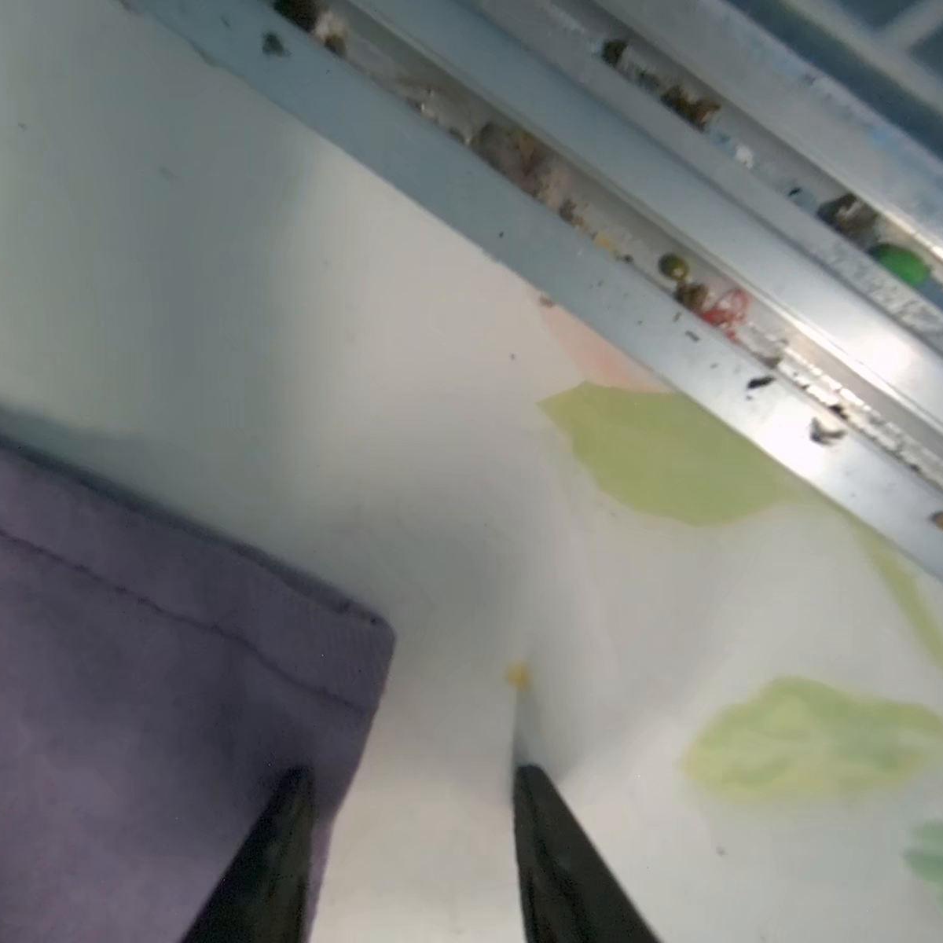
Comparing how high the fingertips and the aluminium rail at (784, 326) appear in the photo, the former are lower.
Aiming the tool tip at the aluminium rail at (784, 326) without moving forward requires 7.4cm right and 6.8cm up.
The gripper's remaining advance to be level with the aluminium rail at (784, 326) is 4.2cm.
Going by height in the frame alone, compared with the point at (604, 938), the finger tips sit higher.
